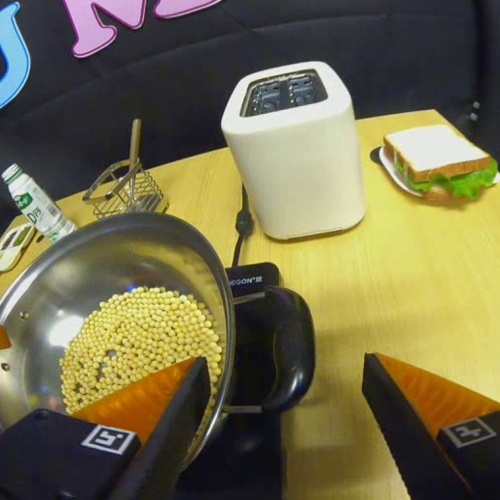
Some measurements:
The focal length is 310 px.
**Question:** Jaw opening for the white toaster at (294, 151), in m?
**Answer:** about 0.117m

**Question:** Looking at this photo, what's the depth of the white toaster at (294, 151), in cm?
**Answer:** about 26.6cm

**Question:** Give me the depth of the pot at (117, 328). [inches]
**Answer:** about 9.8in

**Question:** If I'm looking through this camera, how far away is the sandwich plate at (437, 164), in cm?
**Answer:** about 30.4cm

